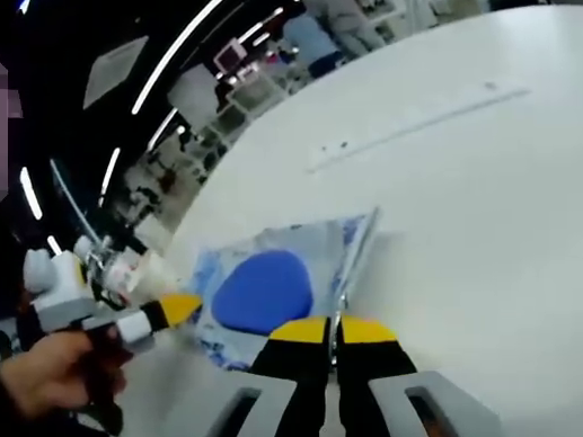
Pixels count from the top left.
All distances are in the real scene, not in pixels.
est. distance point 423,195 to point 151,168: 579.7 cm.
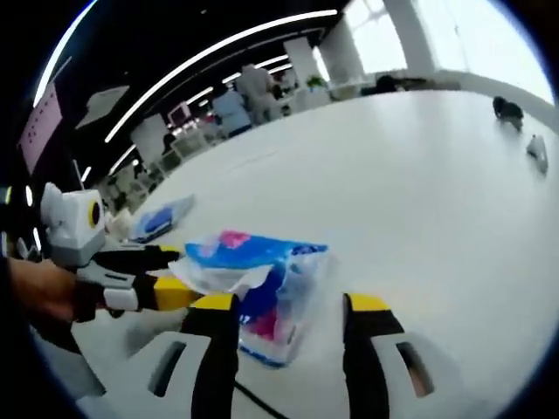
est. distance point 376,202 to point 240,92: 271.9 cm.
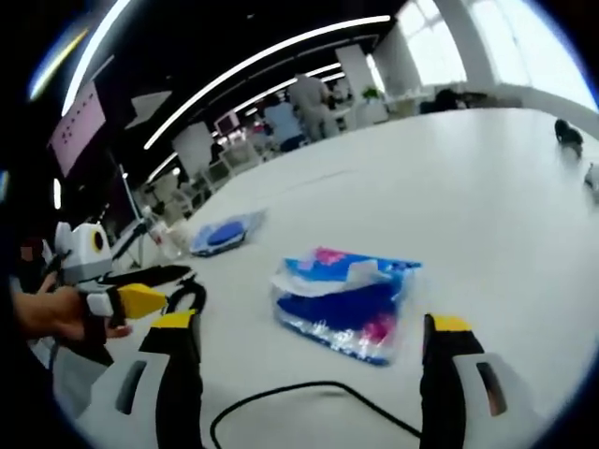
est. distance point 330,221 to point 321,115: 253.8 cm.
